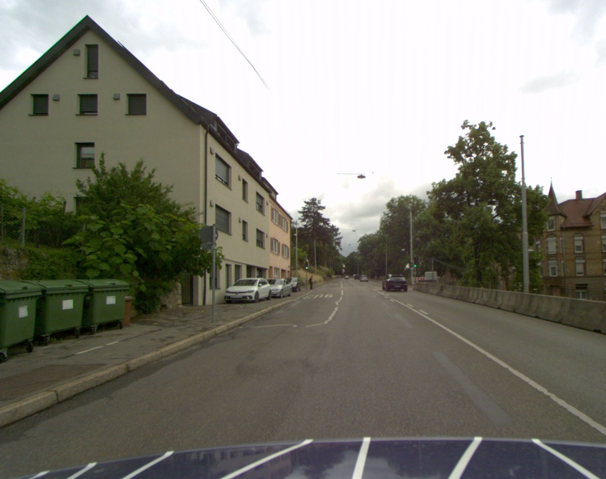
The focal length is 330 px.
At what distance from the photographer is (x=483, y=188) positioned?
2141cm

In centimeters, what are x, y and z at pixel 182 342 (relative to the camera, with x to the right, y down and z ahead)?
(-290, 261, 881)

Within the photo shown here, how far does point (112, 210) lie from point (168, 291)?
128 inches

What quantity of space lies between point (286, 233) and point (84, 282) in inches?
1055

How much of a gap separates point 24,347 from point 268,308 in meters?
10.4

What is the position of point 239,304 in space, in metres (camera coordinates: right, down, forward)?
(-3.30, 3.66, 18.97)

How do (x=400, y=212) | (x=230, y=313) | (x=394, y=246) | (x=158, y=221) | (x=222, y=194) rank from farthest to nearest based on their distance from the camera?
(x=394, y=246), (x=400, y=212), (x=222, y=194), (x=230, y=313), (x=158, y=221)

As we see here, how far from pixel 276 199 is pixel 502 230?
23.5 meters

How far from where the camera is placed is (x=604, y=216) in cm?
4086

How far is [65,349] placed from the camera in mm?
8487

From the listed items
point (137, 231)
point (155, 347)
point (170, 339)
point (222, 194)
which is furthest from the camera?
point (222, 194)

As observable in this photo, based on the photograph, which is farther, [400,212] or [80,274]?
[400,212]

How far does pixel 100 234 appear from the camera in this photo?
12.7 meters

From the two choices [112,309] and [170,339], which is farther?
[112,309]

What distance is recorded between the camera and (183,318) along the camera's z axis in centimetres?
1331

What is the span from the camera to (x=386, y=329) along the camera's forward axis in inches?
336

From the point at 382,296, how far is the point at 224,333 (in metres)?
12.0

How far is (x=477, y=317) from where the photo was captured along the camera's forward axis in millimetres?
9903

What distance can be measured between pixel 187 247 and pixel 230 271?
29.3ft

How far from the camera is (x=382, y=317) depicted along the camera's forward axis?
10822 mm

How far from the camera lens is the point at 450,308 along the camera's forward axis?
12951 millimetres

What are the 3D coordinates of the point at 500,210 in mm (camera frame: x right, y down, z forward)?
(13326, -2035, 20274)

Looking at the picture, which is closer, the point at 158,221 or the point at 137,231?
the point at 158,221
